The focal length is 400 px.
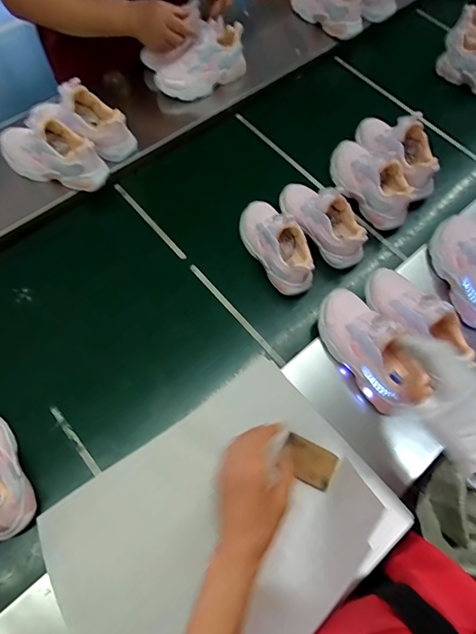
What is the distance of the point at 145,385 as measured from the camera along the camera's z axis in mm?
634

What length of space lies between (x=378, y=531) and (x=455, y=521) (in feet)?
0.95

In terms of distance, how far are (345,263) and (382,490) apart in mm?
367

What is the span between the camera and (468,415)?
0.39 meters

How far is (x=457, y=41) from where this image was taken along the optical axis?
0.89 metres

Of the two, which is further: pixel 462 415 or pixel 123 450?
pixel 123 450

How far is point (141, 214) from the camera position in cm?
76.1

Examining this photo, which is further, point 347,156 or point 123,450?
point 347,156

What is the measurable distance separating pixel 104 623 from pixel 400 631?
1.137 feet

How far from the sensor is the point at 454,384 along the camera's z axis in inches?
16.53

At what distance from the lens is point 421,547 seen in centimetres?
50.1

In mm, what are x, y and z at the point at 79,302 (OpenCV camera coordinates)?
(-265, -24, 669)

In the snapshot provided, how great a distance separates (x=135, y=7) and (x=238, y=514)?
0.84 metres

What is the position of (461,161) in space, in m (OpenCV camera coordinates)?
(0.486, -0.340, 0.873)

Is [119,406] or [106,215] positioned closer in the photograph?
[119,406]

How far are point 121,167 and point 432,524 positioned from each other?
886 mm

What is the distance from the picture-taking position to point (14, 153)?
2.380 ft

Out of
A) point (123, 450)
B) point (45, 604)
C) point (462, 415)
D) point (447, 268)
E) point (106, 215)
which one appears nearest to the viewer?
point (462, 415)

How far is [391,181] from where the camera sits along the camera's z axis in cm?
74.7

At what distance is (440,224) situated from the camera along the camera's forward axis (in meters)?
0.70

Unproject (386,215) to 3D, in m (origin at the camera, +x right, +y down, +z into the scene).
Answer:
(0.276, -0.190, 0.746)

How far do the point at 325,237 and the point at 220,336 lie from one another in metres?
0.25

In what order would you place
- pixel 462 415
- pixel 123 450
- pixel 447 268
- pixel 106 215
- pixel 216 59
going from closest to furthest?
pixel 462 415 → pixel 123 450 → pixel 447 268 → pixel 106 215 → pixel 216 59
